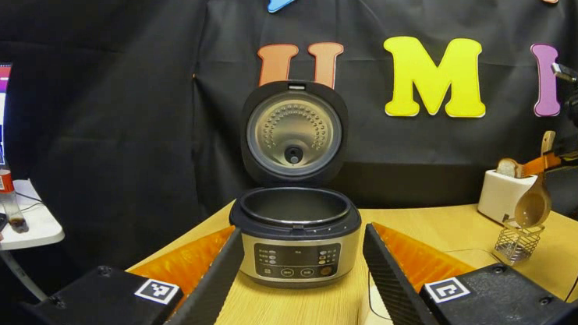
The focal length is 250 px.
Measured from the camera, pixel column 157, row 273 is 4 in away.
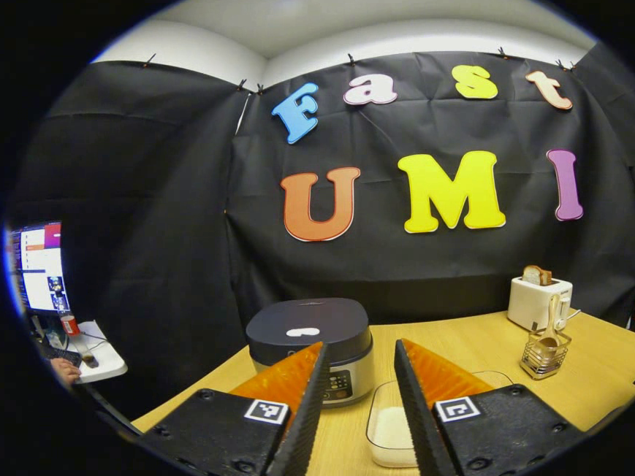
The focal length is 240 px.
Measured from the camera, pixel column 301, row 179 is 33 in away.
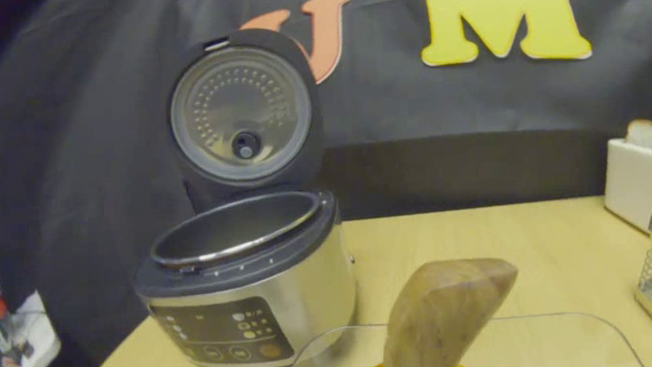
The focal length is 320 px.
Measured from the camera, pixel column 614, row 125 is 18 in away.
